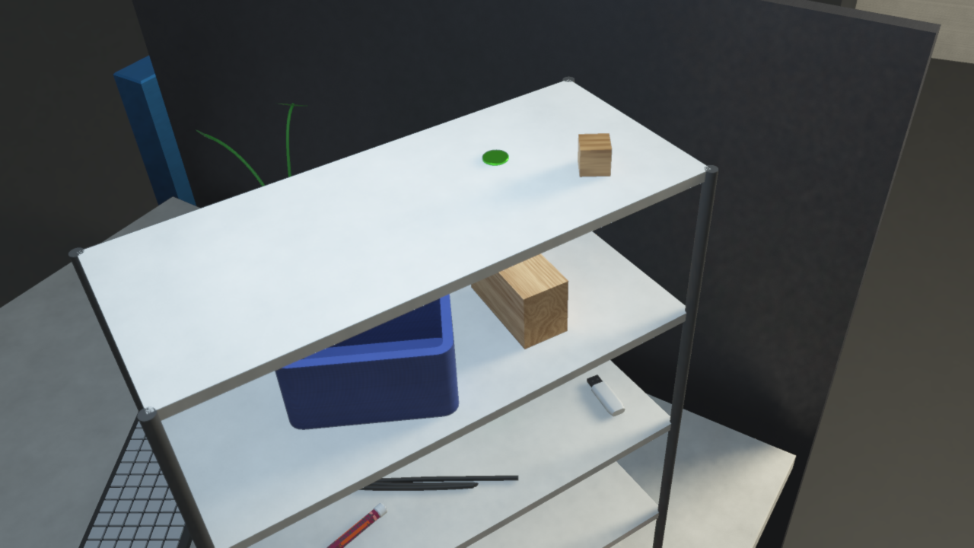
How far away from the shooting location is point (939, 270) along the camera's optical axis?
238.8cm

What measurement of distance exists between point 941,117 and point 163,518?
2882 millimetres

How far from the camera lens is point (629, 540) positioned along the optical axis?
1023 mm

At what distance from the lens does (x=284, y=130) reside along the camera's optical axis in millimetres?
1402

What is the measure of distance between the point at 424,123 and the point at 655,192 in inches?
26.00

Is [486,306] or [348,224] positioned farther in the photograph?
[486,306]

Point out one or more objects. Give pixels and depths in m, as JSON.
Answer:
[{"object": "block", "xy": [594, 154], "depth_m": 0.609}, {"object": "coin", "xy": [495, 157], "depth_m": 0.642}]

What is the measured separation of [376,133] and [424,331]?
655 mm

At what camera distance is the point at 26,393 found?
1.25 m

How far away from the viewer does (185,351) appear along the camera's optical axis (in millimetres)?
502

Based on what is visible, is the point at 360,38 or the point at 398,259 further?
the point at 360,38

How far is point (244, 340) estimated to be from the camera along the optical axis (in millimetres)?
506

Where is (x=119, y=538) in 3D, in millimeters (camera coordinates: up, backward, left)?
(-314, -1036, 437)

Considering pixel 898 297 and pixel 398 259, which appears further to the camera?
pixel 898 297

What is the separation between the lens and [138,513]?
106.6 centimetres

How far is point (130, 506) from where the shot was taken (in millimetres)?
1073

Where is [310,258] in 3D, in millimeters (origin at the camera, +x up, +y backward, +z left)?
(10, -563, 114)

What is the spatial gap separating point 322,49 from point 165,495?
63.8 cm
